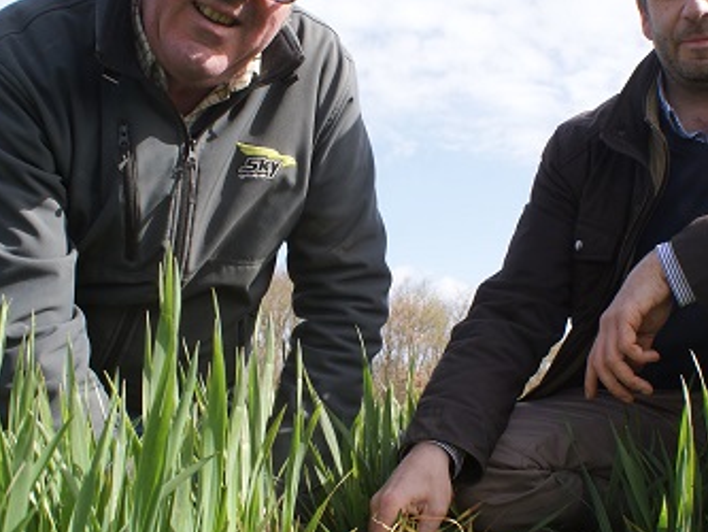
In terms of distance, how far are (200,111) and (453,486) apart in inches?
48.1

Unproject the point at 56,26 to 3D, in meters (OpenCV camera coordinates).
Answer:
(-0.78, -0.62, 2.75)

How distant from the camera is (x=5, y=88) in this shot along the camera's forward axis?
103 inches

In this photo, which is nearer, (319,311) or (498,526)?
(498,526)

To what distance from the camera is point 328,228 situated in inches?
120

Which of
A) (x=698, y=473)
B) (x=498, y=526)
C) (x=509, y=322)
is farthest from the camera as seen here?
(x=509, y=322)

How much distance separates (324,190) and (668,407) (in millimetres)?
1131

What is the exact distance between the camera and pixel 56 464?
137 centimetres

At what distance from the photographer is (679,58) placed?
9.45ft

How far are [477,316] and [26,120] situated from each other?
126 centimetres

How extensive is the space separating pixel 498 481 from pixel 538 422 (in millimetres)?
260

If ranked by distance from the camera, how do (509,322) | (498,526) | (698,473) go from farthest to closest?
(509,322), (498,526), (698,473)

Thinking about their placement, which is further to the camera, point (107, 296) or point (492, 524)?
point (107, 296)

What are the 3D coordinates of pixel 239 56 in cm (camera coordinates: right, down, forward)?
(-30, -54, 273)

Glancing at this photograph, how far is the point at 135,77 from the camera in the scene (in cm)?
275

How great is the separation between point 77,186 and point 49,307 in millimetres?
381

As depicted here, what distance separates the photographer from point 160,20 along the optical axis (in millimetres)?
2696

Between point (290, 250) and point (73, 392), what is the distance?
5.95 ft

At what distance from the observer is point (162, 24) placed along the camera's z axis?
2693mm

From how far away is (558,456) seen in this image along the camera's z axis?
2.51 meters

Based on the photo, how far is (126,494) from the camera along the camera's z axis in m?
1.20

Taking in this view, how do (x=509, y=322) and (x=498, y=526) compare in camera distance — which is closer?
(x=498, y=526)

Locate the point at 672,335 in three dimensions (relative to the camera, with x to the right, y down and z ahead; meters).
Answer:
(0.82, 0.18, 2.69)
